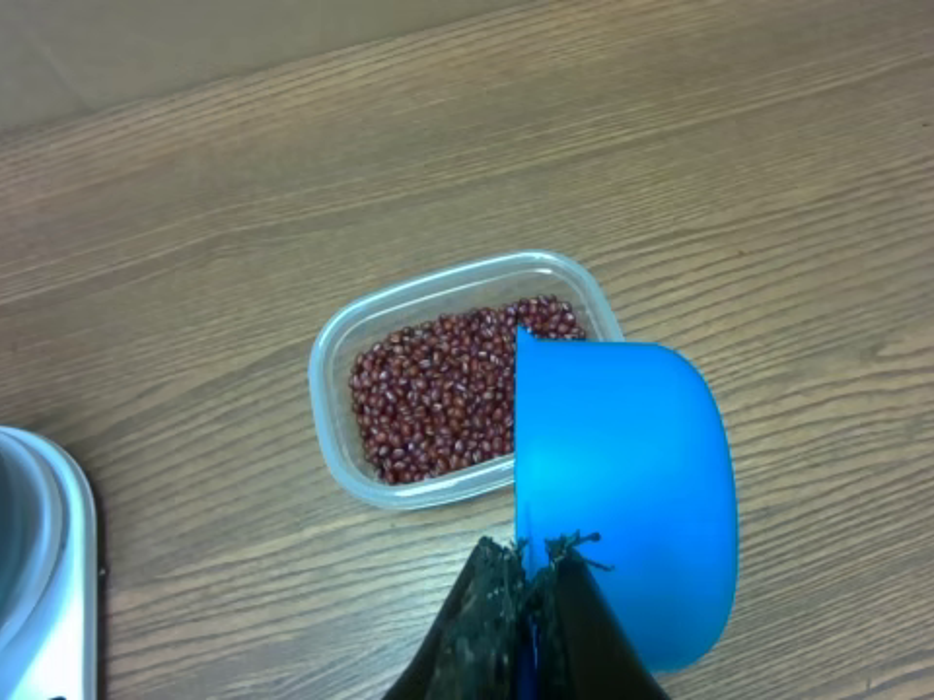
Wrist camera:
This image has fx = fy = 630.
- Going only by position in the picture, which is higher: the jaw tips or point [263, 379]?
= point [263, 379]
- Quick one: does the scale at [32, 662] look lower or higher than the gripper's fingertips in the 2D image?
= lower
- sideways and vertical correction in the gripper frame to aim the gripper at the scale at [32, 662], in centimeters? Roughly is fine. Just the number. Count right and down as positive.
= [-26, 21]
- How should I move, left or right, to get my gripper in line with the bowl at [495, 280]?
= left
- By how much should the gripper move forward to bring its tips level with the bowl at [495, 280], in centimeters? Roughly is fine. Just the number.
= 26
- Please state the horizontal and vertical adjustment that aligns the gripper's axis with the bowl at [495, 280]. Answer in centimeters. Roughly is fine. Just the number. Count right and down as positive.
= [-3, 4]
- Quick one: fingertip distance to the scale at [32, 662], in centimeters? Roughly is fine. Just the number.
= 36
